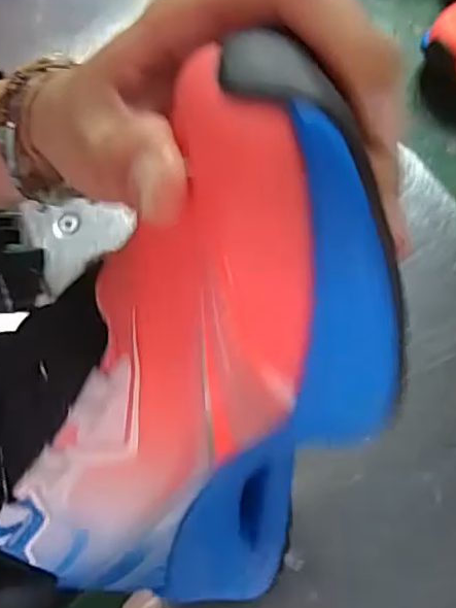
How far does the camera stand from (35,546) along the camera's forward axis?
0.636 feet

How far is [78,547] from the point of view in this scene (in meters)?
0.203

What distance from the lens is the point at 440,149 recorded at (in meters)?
0.417

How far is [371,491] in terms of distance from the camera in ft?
1.020

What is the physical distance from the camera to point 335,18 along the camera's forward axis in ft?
0.370

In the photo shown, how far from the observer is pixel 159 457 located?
0.166 m

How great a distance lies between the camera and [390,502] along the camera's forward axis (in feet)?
1.015
